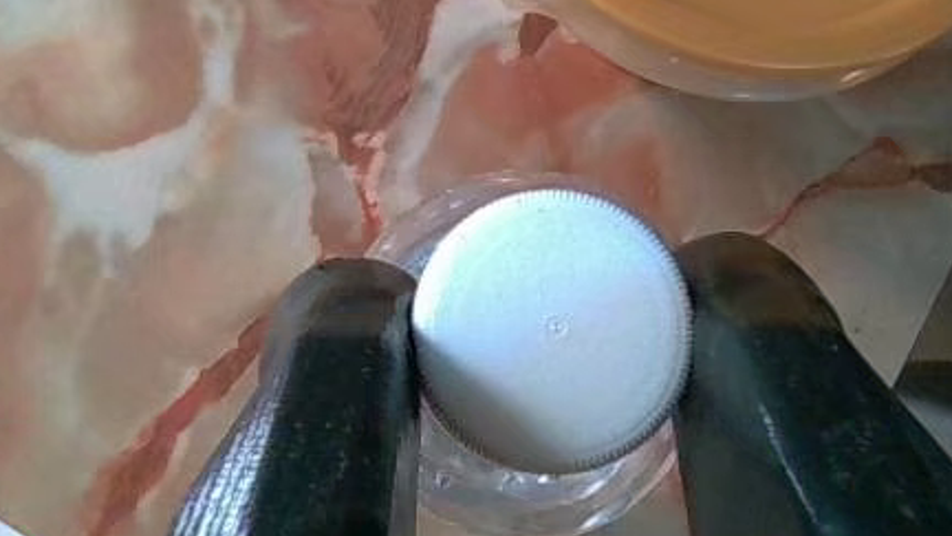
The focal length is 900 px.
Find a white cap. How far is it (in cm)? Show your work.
Location: (552, 314)
Edges: (552, 190), (552, 473)
Size in pixels = 473 - 190 = 283 px
Real size ≈ 2.7 cm
Distance from the camera = focal length · real size / size in pixels = 900 · 2.7 / 283 = 8.6 cm
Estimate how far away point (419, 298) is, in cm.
8.9
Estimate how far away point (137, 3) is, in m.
0.23
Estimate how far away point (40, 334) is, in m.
0.21
